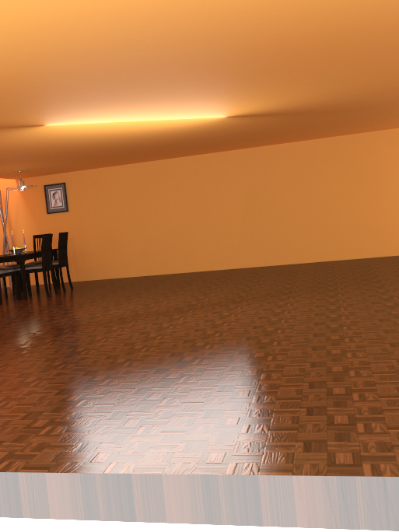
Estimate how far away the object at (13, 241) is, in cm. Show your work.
Edge pixels: (11, 229), (14, 254)
Real size ≈ 32.5 cm
Size in the image = √((14 − 11)² + (254 − 229)²) = 25 px
Focal length ≈ 690 px
Distance = focal length × real size ÷ size in the image = 690 × 32.5 ÷ 25 = 897.0 cm
